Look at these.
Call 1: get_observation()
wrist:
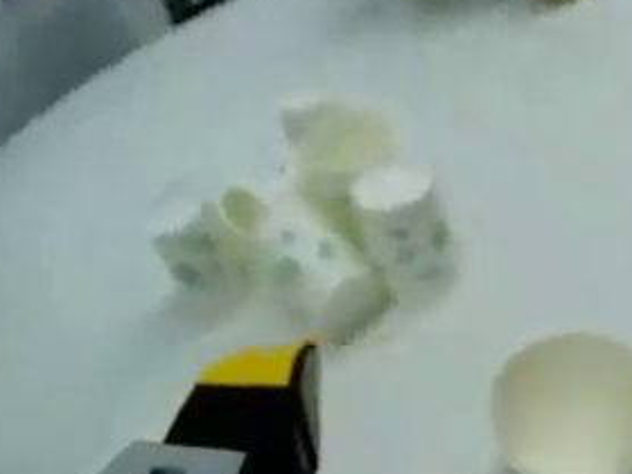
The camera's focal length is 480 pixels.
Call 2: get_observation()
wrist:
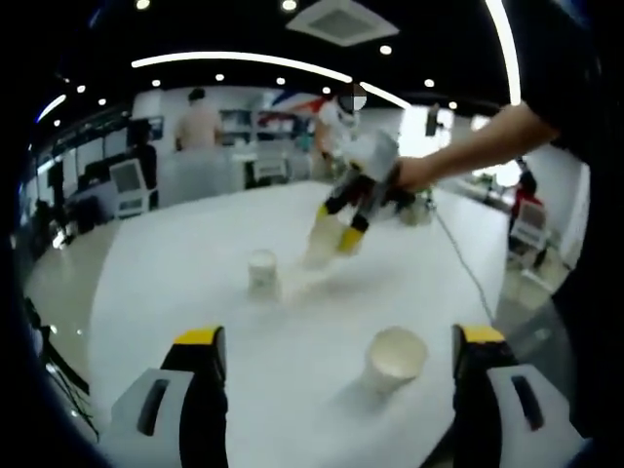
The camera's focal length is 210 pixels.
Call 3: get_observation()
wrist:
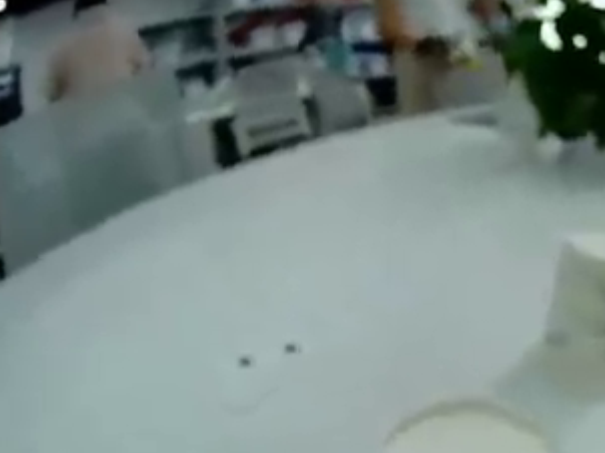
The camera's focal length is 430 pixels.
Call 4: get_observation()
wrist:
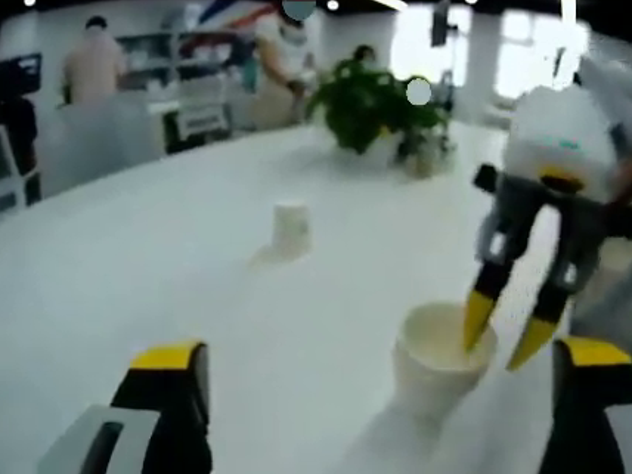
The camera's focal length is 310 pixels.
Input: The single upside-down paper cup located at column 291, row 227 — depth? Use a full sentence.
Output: The distance from the camera to the single upside-down paper cup located at column 291, row 227 is 46.9 cm.
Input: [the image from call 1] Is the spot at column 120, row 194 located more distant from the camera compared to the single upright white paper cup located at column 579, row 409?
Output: Yes
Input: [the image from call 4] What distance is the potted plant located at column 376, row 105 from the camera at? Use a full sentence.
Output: The distance from the camera to the potted plant located at column 376, row 105 comes out to 71.5 cm.
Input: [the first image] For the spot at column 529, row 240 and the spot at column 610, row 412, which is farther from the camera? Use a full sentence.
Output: Between the spot at column 529, row 240 and the spot at column 610, row 412, the more distant from the lens is the spot at column 529, row 240.
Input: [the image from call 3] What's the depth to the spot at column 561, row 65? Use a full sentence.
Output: The spot at column 561, row 65 has a depth from the camera of 48.9 cm.
